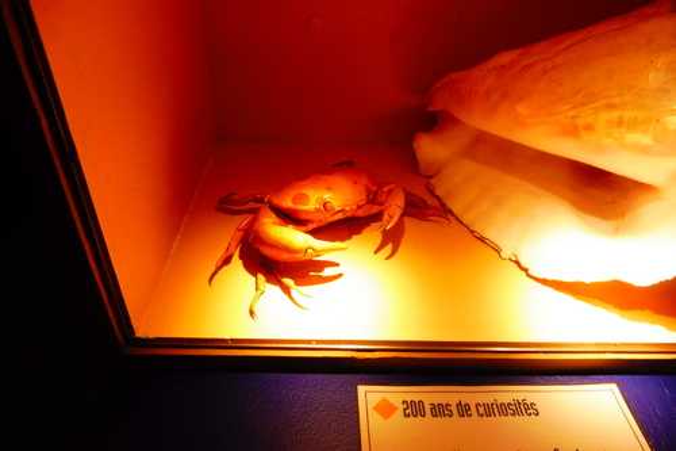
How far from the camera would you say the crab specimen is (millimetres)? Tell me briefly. Roughly 363 mm.
